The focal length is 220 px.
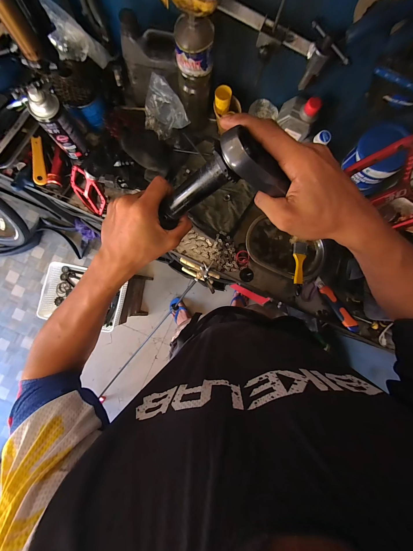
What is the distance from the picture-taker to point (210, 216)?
0.618 meters

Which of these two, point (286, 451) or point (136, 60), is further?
point (136, 60)

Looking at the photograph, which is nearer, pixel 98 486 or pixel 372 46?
pixel 98 486

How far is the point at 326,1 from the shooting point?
0.348 m

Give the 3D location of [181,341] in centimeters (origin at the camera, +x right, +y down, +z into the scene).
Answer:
(-6.1, 15.7, 53.0)

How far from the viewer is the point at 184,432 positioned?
8.19 inches

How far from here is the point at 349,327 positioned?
2.002 feet

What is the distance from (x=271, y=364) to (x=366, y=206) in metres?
0.210

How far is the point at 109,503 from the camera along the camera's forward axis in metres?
0.175

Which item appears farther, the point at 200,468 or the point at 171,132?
the point at 171,132

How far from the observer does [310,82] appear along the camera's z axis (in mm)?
445

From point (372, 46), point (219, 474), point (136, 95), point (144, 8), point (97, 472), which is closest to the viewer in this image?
point (219, 474)

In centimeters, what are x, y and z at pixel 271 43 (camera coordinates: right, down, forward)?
(11.4, -40.5, 38.7)

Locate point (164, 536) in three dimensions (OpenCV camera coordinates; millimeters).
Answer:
(-29, 179, 152)

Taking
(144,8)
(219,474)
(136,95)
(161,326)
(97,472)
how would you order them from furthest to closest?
(161,326) > (136,95) > (144,8) > (97,472) > (219,474)

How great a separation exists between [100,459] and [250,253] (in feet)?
1.655

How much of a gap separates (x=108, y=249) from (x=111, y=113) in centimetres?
51.6

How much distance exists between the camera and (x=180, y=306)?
139.6 centimetres

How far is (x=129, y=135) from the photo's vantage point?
575 millimetres

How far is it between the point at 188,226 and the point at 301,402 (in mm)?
239

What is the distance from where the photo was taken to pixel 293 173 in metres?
0.208

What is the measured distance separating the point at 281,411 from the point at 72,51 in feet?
2.841

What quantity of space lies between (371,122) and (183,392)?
0.636 m
